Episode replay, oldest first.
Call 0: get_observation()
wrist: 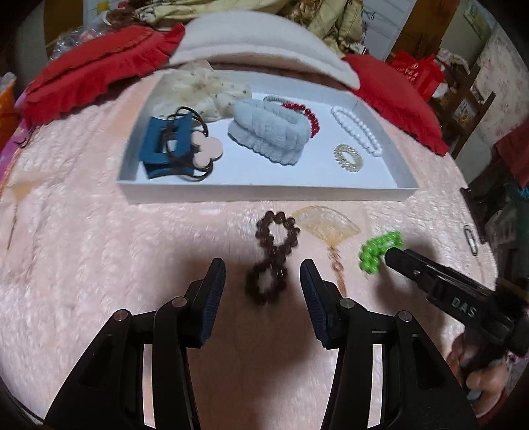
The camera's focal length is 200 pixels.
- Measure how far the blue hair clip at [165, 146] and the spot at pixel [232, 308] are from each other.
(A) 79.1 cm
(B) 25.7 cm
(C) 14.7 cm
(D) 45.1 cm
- C
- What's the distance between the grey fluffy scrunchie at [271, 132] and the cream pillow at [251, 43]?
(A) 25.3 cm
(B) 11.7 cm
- A
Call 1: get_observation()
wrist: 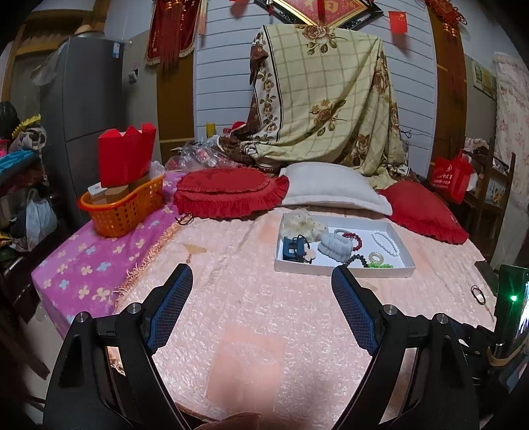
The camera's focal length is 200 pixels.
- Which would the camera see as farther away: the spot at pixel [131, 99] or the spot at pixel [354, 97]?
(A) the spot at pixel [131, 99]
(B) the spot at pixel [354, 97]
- A
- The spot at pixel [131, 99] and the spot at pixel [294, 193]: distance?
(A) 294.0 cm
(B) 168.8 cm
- B
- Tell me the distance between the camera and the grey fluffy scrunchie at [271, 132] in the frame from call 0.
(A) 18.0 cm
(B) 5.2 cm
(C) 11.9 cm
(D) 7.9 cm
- A
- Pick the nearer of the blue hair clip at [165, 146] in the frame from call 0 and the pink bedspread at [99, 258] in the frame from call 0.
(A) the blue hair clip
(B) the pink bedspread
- B
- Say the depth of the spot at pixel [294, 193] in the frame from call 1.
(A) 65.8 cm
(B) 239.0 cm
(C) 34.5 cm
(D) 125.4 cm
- A
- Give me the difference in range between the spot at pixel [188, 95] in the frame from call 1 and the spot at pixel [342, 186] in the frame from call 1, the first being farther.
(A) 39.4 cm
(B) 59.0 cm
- B
